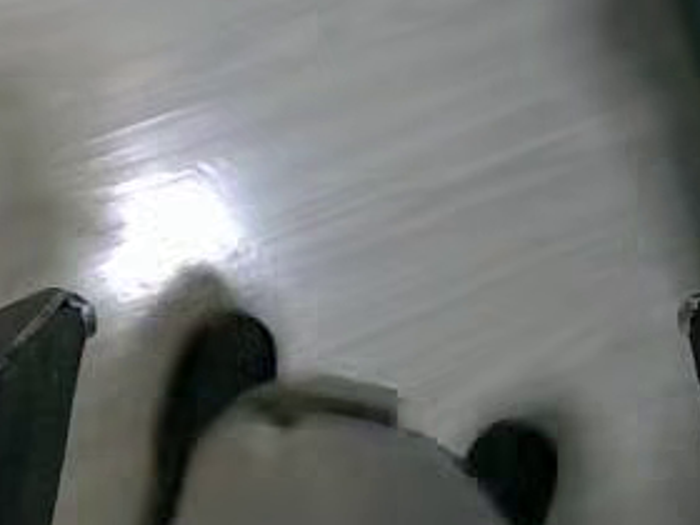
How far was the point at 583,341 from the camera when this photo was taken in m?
0.751

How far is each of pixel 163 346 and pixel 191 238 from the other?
0.071 m

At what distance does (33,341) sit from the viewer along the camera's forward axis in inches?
3.73

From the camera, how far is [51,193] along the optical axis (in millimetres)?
626

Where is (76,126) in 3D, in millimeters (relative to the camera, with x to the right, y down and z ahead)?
(-170, -85, 624)

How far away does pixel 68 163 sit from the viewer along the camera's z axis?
24.66 inches

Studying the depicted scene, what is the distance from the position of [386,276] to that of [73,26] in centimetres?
25.9

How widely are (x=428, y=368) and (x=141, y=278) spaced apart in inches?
8.06

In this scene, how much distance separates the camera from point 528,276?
73.2 cm

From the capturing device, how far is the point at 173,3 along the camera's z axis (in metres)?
0.635

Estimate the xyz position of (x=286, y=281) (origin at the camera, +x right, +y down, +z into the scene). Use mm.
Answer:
(-42, 11, 666)

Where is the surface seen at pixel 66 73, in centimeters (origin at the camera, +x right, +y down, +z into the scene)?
(-17.6, -11.7, 61.9)

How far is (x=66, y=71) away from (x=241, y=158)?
4.81 inches

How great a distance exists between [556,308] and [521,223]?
2.68 inches

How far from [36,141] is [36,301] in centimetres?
54.6

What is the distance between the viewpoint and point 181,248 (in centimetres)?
65.2

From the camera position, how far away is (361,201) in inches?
26.58

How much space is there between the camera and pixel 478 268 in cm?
71.4
